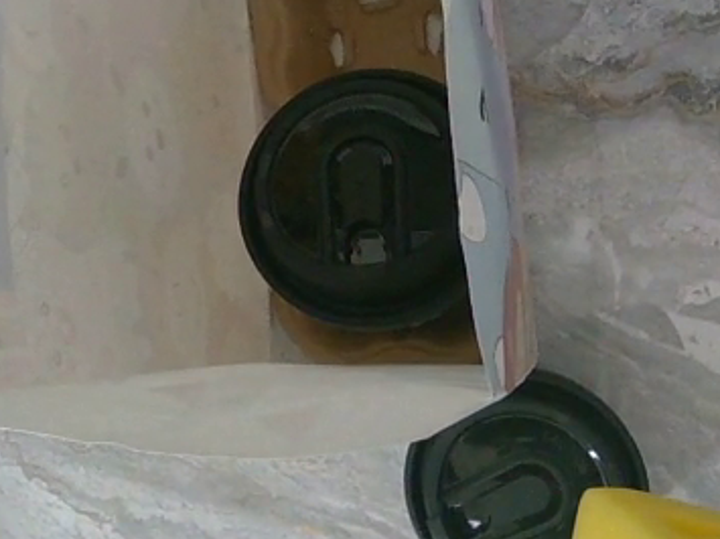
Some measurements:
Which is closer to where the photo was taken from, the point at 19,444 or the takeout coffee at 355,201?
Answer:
the takeout coffee at 355,201
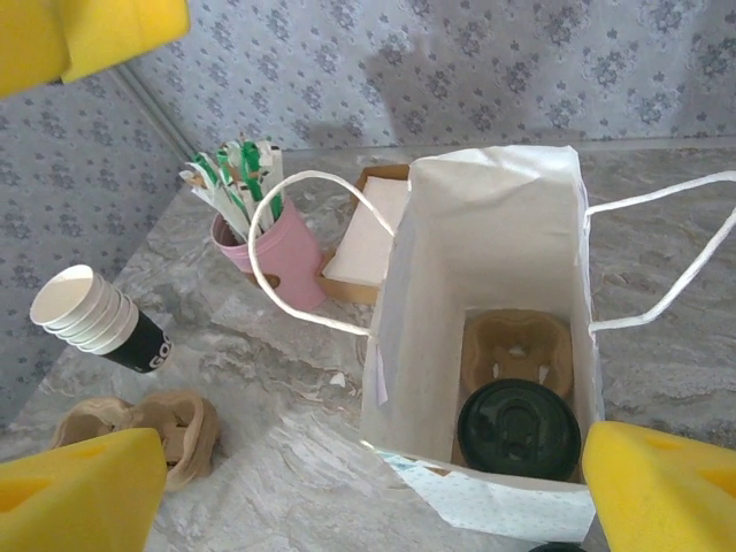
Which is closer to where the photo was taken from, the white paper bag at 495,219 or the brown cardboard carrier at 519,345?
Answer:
the white paper bag
